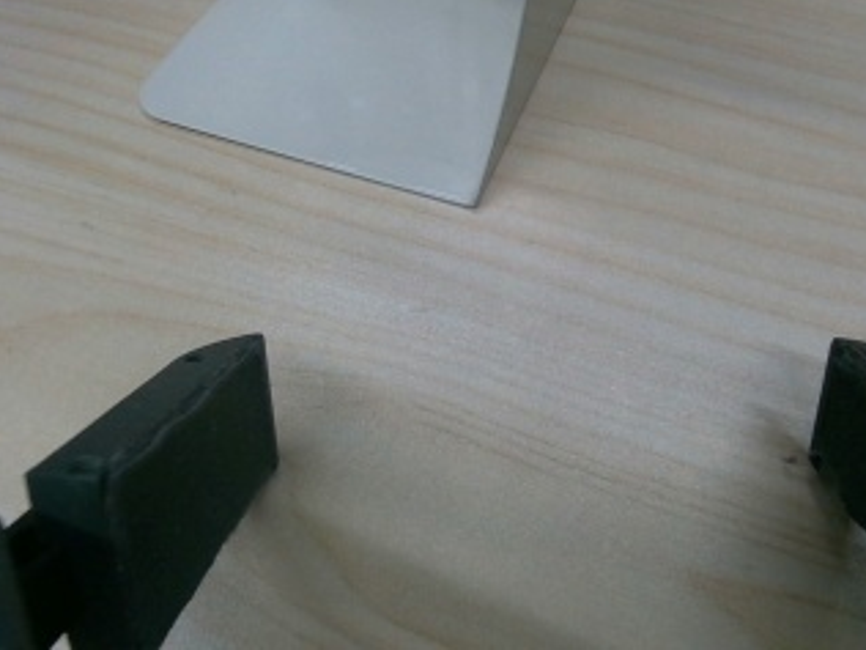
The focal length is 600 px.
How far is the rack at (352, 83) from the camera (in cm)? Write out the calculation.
Real span ≈ 8.9 cm
Edge pixels: (143, 98), (527, 98)
Apparent span = 527 - 143 = 384 px
Depth = focal length * real span / apparent span = 600 * 8.9 / 384 = 13.9 cm
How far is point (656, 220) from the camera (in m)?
0.12
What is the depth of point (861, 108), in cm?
13.4
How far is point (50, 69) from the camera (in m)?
0.14
